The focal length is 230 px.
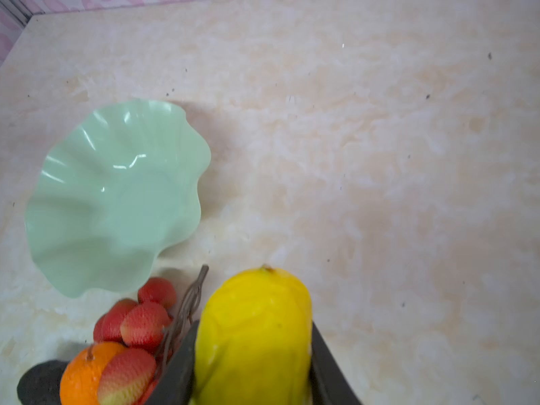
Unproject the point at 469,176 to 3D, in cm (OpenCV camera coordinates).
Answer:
(21.7, -2.7, 27.2)

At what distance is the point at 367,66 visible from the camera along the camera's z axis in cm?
33.4

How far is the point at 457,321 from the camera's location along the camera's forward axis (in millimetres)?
230

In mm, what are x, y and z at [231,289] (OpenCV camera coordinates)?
(-14, 28, 77)

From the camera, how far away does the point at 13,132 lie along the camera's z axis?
1.226 feet

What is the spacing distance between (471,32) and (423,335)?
0.371 metres

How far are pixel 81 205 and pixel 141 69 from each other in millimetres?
251

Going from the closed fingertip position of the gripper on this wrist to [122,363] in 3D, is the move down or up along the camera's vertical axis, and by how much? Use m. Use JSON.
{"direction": "down", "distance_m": 0.063}

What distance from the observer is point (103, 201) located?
0.296 meters

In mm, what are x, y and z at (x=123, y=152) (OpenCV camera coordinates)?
(-208, -67, 302)

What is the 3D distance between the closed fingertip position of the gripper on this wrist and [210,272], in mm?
181

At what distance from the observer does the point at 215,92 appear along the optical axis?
350 millimetres

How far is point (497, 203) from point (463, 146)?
67mm

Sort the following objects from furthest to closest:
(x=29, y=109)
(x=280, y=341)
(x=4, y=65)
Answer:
(x=4, y=65) → (x=29, y=109) → (x=280, y=341)

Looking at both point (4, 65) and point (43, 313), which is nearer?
point (43, 313)

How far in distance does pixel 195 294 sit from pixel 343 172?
0.690 feet

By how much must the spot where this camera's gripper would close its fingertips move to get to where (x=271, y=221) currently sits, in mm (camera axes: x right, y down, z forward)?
(11, -29, 182)

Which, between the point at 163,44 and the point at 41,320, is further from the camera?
the point at 163,44

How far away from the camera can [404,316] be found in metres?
0.234

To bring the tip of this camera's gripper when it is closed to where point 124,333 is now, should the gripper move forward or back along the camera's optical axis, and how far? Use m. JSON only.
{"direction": "forward", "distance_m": 0.087}

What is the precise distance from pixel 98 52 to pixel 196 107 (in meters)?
0.274

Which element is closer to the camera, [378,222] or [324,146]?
[378,222]

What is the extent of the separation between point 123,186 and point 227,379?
0.318 m

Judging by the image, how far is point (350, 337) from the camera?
0.761 ft

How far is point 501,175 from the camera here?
0.269 metres

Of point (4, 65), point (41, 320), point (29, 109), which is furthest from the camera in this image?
point (4, 65)

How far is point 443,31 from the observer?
13.34 inches
